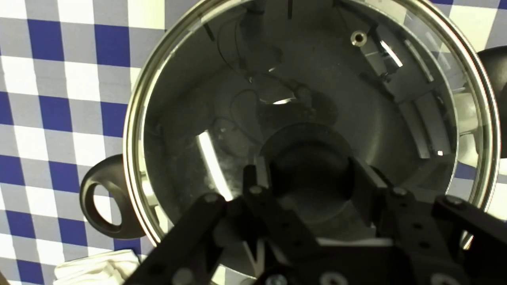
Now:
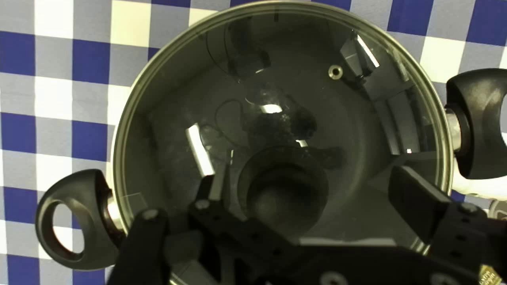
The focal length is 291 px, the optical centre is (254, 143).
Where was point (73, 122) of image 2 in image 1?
[101, 103]
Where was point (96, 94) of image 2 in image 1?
[119, 77]
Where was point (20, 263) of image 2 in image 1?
[69, 225]
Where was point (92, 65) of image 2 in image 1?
[114, 49]
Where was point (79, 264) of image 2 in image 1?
[118, 234]
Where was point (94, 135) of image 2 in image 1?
[120, 115]
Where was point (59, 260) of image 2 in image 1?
[101, 231]
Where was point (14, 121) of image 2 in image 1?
[50, 103]
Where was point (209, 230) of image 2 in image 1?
on the gripper
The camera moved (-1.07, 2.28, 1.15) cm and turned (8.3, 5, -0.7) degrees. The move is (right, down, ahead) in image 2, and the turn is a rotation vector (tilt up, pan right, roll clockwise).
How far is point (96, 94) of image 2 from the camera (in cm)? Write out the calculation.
In image 1: (119, 77)
Lens distortion: small
With the camera's turn undone = (119, 77) rotated by (-8.3, -5, 0.7) degrees = (91, 116)
Parallax in y = 116 − 94 = 22 px
Pixels from centre = 116 − 143 = -27 px
Depth = (focal length × move down − pixels from centre × move ahead) / parallax = (291 × 2.28 − (-27) × 1.15) / 22 = (663.48 − (-31.05)) / 22 = 694.53 / 22 = 31.6 cm
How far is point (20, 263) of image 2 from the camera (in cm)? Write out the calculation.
In image 1: (69, 225)
Lens distortion: small
With the camera's turn undone = (69, 225) rotated by (-8.3, -5, 0.7) degrees = (18, 277)
Parallax in y = 277 − 263 = 14 px
Pixels from centre = 277 − 143 = 134 px
Depth = (focal length × move down − pixels from centre × move ahead) / parallax = (291 × 2.28 − 134 × 1.15) / 14 = (663.48 − 154.1) / 14 = 509.38 / 14 = 36.4 cm
